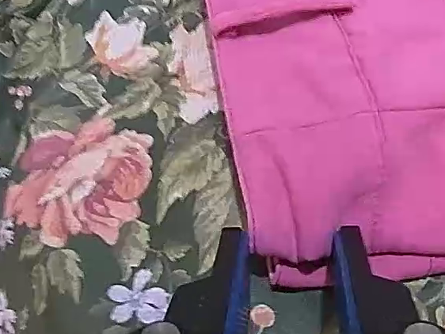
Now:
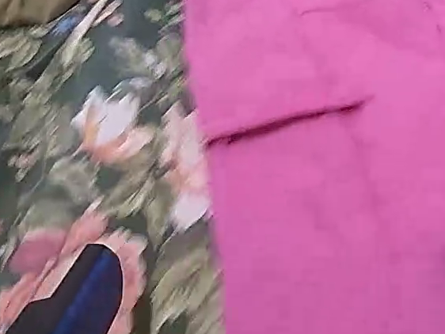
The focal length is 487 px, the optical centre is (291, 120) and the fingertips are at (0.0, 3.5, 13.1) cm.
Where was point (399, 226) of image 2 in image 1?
[387, 103]
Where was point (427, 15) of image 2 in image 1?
out of view
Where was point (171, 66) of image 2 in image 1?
out of view
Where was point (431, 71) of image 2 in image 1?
out of view
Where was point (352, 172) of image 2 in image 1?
[346, 61]
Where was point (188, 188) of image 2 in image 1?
[194, 92]
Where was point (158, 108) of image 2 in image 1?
[164, 29]
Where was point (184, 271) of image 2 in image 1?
[191, 157]
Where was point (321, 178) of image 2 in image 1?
[318, 63]
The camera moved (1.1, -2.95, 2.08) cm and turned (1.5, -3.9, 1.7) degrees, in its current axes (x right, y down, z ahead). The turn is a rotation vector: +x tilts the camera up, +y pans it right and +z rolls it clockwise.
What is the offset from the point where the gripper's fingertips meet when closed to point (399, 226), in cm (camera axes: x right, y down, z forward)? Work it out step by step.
In image 1: (387, 103)
Lens distortion: small
Without the rotation = (387, 103) rotated by (-1.5, 3.9, -1.7) degrees = (422, 112)
Shift in y = 112 - 226 = -114 px
Pixels from centre = 112 - 120 = -8 px
Depth = (focal length · move down - pixels from centre · move ahead) / shift = (487 · (-2.95) - (-8) · 2.08) / (-114) = (-1436.65 - (-16.64)) / (-114) = -1420.01 / (-114) = 12.5 cm
Right of the camera ≈ 2.9 cm
Down from the camera ≈ 2.8 cm
Offset = (right, down, depth) - fingertips = (2.9, 2.8, 12.5) - (0.0, 3.5, 13.1) = (2.9, -0.7, -0.6) cm
Is that point where the fingertips would close? maybe
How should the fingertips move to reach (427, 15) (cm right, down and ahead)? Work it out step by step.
In image 1: out of view, so can't triangulate
Depth by eye ≈ 19.1 cm
Right of the camera ≈ 5.6 cm
Down from the camera ≈ -4.3 cm
Offset = (right, down, depth) - fingertips = (5.6, -4.3, 19.1) - (0.0, 3.5, 13.1) = (5.6, -7.8, 6.0) cm
Is that point where the fingertips would close? no
